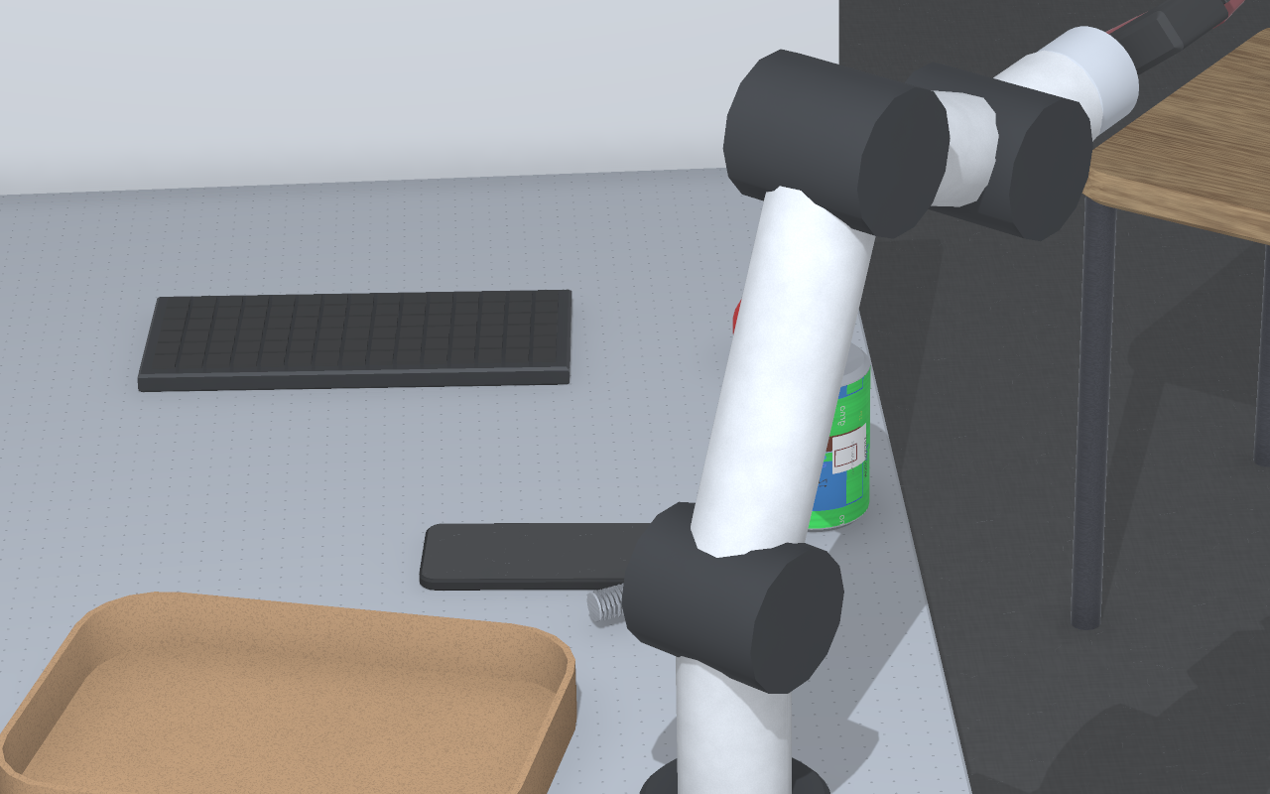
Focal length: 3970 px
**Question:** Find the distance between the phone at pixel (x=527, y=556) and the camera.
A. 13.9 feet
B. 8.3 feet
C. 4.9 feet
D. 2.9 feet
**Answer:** B.

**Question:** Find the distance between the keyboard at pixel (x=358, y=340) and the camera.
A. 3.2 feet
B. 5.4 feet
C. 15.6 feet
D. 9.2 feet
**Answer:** D.

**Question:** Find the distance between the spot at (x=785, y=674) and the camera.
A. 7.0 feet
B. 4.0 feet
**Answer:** A.

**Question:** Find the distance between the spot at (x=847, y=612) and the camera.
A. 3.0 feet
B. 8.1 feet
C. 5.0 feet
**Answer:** B.

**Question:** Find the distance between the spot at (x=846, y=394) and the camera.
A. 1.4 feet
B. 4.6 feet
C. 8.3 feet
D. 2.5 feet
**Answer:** C.

